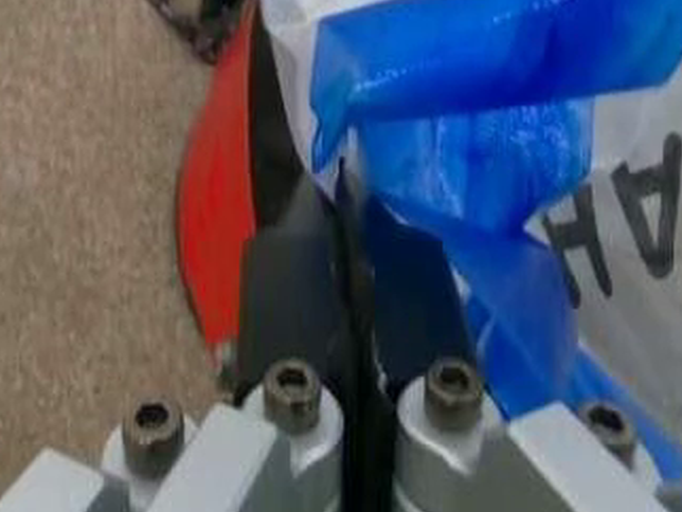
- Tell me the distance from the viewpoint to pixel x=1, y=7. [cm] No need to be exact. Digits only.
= 38
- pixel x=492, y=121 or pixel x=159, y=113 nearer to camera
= pixel x=492, y=121
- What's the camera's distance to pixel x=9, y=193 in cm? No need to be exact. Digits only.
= 37
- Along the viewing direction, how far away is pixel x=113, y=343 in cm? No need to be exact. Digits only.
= 38
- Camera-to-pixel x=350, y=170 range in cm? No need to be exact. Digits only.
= 13
